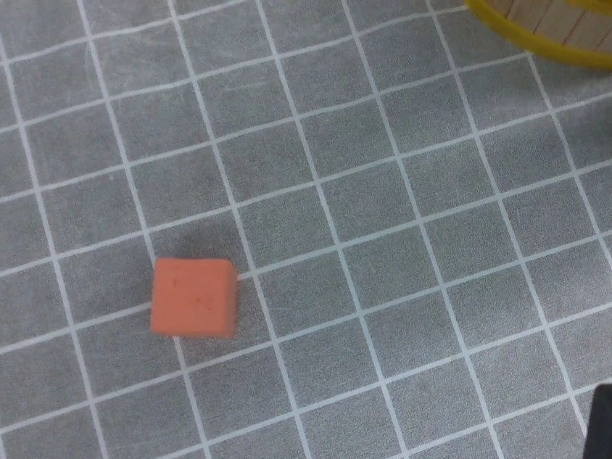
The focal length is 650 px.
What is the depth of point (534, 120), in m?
0.386
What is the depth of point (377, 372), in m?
0.346
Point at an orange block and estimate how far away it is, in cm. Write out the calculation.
Position in the image: (193, 307)
Endpoints: (193, 336), (194, 259)
Span in pixels = √((194 - 193)² + (336 - 259)²) = 77 px
Actual span ≈ 3.7 cm
Distance = focal length · actual span / span in pixels = 650 · 3.7 / 77 = 31.2 cm
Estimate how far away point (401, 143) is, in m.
0.374
